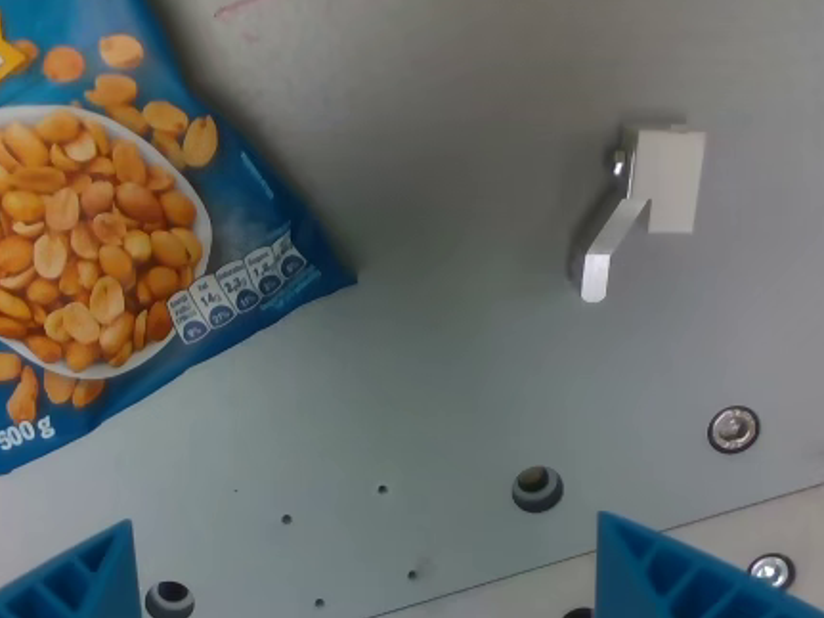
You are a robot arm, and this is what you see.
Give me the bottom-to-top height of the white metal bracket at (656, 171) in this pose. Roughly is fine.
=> 2 cm.
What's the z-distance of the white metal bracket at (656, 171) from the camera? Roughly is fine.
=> 34 cm.
